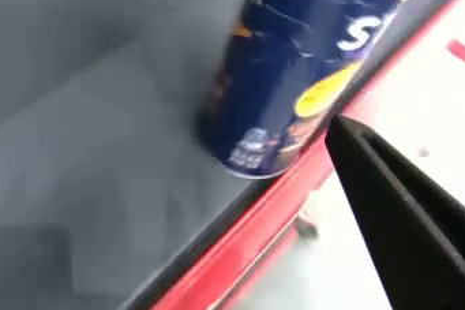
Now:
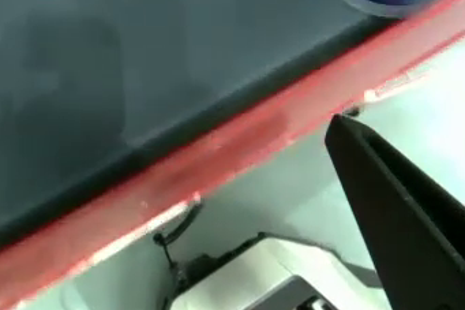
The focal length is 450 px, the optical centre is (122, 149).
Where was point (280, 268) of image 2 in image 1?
out of view
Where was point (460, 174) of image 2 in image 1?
hidden
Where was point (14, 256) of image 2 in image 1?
out of view
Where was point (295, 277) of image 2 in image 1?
out of view
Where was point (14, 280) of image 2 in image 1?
out of view
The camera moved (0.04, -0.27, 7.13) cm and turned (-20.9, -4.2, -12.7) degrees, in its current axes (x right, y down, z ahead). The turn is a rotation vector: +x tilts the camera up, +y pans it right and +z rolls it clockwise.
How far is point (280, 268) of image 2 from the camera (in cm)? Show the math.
Match in image 1: out of view, so can't triangulate
Estimated depth: about 89.4 cm
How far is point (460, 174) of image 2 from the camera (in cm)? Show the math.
Match in image 1: hidden, so can't triangulate
Estimated depth: about 118.4 cm
